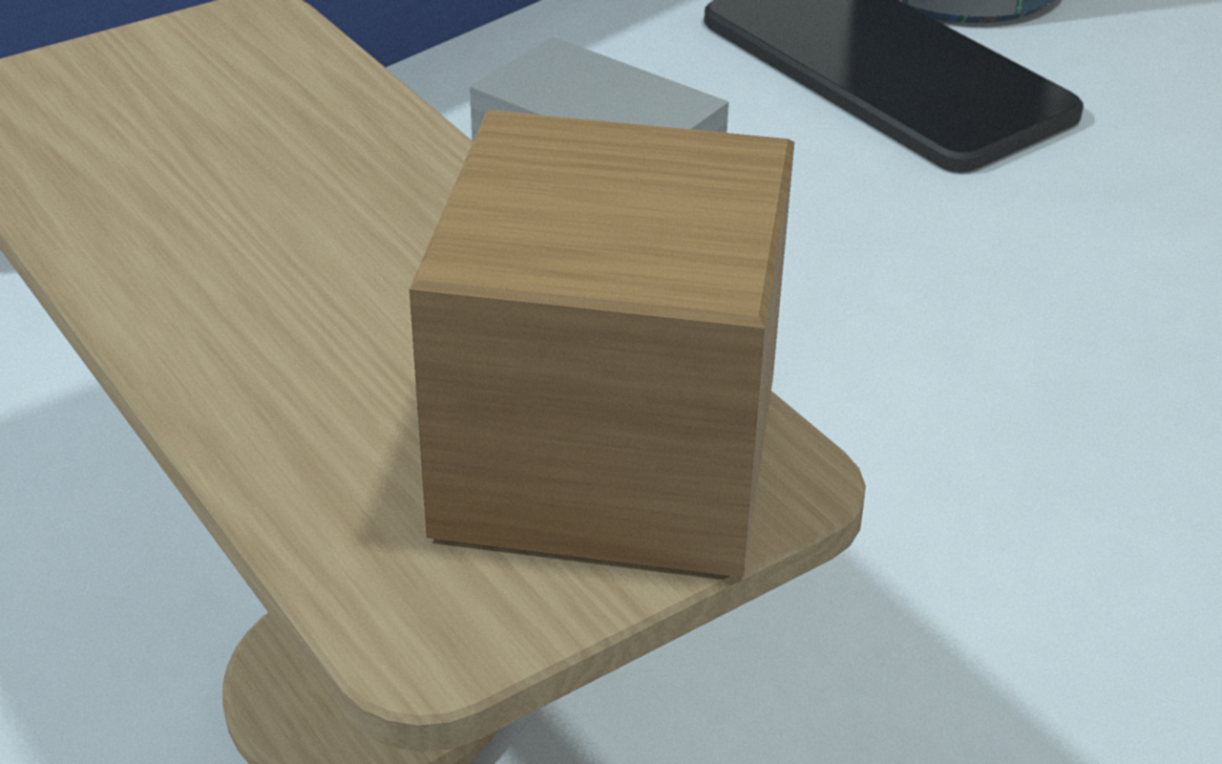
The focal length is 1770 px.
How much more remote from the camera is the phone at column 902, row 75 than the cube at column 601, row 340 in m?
About 0.400 metres.
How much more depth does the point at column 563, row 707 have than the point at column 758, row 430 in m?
About 0.155 metres.
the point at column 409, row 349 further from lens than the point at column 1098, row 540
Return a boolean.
False
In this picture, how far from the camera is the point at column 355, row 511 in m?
About 0.293 metres.
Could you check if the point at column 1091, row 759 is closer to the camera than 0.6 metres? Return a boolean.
True
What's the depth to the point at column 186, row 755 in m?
About 0.414 metres.
